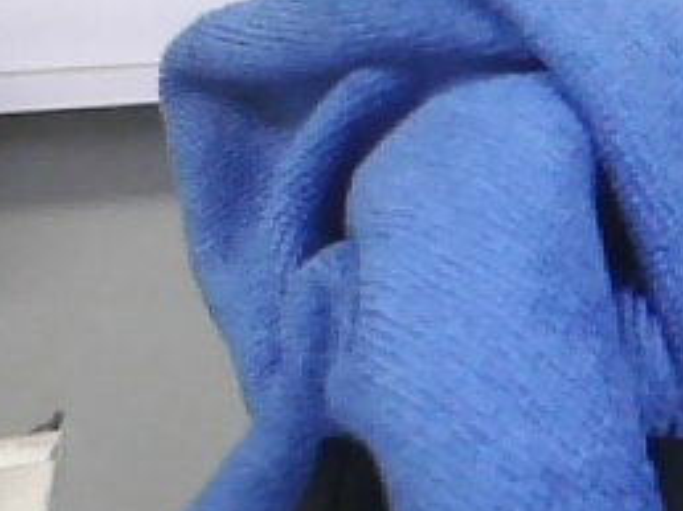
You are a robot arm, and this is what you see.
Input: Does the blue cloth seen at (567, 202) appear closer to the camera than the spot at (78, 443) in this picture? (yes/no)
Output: yes
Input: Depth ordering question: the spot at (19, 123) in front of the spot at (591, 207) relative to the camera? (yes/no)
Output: no
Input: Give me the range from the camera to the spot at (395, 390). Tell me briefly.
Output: About 9.7 cm from the camera.
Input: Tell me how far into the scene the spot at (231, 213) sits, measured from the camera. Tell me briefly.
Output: Close to 18.0 cm.
